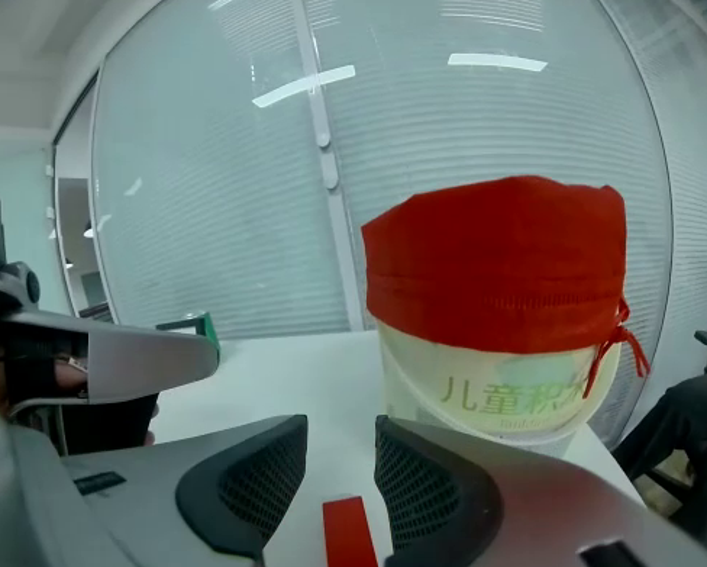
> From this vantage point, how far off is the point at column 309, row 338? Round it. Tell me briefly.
Roughly 18 inches from the viewpoint.
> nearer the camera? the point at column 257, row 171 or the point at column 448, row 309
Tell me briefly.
the point at column 448, row 309
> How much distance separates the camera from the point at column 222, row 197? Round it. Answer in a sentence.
The point at column 222, row 197 sits about 20 inches away.
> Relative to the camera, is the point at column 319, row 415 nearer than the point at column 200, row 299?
Yes.
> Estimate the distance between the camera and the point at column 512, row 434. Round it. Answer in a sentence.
That's 3 inches.
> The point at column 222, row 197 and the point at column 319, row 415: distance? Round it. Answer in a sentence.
That's roughly 22 inches.
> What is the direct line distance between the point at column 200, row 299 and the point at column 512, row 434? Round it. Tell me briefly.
Roughly 28 inches in a straight line.
